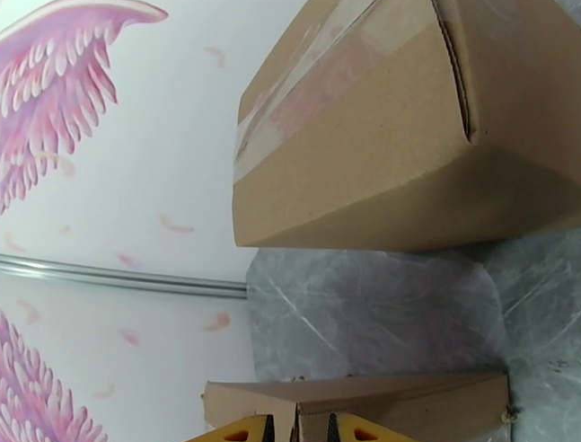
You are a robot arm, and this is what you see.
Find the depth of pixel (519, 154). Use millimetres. 93 millimetres from the camera.
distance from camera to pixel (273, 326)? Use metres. It's 0.652 metres away.
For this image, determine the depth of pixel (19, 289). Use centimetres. Estimated at 67.4 centimetres.
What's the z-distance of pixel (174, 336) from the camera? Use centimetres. Looks like 76.3 centimetres.
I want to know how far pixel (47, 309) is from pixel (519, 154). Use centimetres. 86.7 centimetres
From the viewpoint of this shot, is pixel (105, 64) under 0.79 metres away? Yes.
